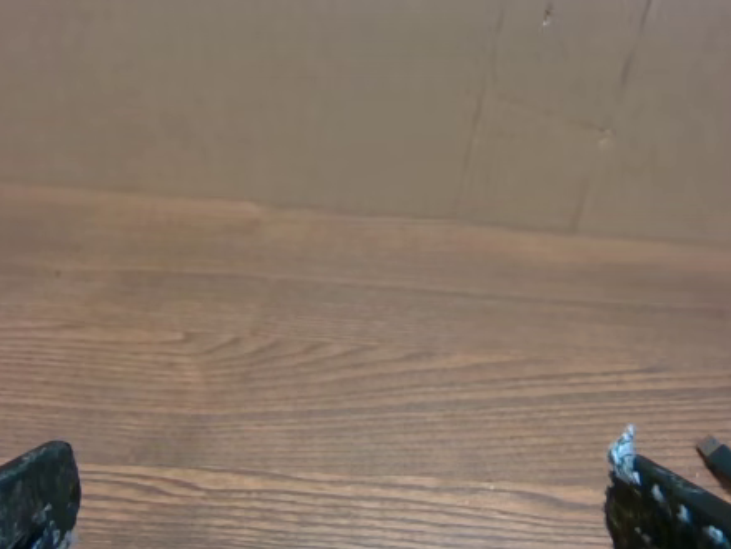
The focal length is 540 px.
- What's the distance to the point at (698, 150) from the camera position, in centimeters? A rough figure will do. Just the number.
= 62
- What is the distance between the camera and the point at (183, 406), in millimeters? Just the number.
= 329
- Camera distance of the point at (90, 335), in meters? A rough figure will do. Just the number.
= 0.38
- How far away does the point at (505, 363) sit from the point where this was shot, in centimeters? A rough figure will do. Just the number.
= 41
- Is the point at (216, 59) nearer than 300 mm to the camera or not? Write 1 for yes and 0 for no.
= 0
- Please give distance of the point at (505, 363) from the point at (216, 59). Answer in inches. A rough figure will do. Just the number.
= 16
